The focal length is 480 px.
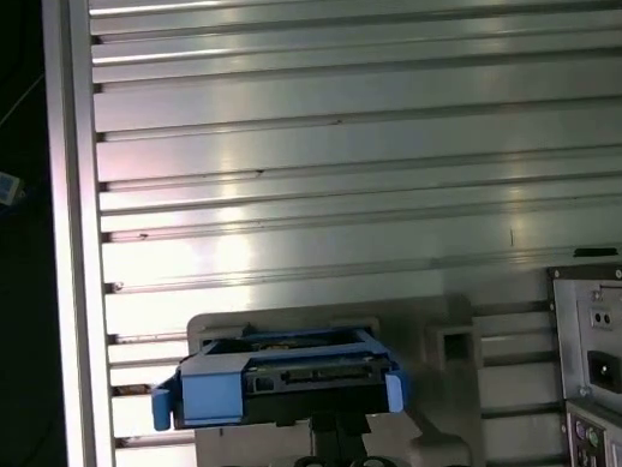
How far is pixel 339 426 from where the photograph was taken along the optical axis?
14.5 cm

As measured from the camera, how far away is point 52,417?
1.14 meters

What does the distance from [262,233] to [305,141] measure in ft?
0.27

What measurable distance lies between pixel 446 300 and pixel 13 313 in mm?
1160

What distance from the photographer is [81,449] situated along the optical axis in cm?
35.6

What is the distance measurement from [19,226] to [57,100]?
957 mm

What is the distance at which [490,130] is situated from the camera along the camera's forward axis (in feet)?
1.26

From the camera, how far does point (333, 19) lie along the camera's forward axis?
38.9 cm

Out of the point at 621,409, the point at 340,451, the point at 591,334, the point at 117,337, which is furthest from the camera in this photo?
the point at 117,337

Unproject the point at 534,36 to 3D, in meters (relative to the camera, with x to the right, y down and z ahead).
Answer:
(0.182, -0.160, 0.392)

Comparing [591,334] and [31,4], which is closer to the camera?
[591,334]

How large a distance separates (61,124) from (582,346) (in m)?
0.43

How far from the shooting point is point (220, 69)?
384 millimetres

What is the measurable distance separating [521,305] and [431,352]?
0.09 meters

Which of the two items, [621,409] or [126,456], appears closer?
[621,409]

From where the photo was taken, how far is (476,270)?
0.38 m

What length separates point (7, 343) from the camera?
1.15 m

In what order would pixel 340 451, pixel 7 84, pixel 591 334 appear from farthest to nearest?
pixel 7 84, pixel 591 334, pixel 340 451

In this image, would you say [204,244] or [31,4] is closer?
[204,244]

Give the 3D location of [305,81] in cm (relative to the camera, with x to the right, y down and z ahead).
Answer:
(-0.4, -12.2, 38.5)

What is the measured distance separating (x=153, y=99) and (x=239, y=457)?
287 mm

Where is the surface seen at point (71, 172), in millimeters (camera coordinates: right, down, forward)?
(-190, -49, 376)

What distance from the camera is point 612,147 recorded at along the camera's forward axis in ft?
1.27
